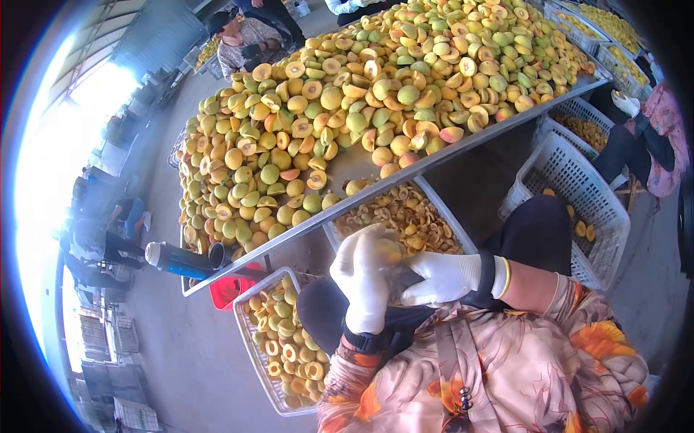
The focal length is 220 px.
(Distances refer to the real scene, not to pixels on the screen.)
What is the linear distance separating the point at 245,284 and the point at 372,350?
0.74 m

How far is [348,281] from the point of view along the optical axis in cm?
29.0

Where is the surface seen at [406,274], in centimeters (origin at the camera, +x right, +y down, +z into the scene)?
(6.6, 6.9, 29.1)

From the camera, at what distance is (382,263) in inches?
11.24

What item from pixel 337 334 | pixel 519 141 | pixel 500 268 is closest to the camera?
pixel 500 268

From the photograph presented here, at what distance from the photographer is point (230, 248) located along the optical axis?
0.68 m

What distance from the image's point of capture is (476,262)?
10.46 inches

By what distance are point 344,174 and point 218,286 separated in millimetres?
844

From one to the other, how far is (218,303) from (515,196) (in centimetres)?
130.3

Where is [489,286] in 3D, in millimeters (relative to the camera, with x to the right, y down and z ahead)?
(177, 84, 252)

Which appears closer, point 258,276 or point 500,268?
point 500,268

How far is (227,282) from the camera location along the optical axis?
977mm

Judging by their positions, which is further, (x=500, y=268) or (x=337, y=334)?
(x=337, y=334)

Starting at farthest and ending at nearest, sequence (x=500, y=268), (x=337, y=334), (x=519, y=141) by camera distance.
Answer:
1. (x=519, y=141)
2. (x=337, y=334)
3. (x=500, y=268)

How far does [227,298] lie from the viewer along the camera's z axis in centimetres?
92.1

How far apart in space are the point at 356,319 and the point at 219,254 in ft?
1.88

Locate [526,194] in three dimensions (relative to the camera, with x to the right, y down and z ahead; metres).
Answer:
(0.519, -0.090, 0.534)

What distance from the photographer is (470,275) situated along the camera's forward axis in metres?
0.26

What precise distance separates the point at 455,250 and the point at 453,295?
0.42 m

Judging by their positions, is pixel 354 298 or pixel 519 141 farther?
pixel 519 141

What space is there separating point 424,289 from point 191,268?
0.71 metres

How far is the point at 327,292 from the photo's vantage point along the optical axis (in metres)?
0.37

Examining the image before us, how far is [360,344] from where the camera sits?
29.4 centimetres
